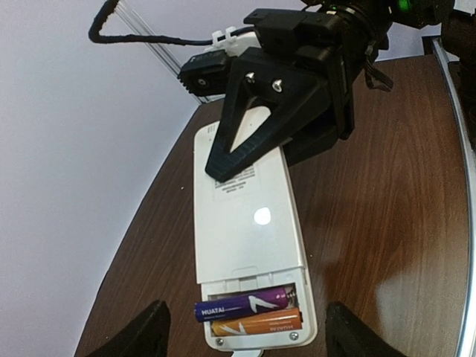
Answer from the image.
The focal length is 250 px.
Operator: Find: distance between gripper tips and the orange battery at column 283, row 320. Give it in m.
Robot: 0.018 m
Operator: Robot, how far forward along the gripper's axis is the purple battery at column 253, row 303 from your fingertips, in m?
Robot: 0.011 m
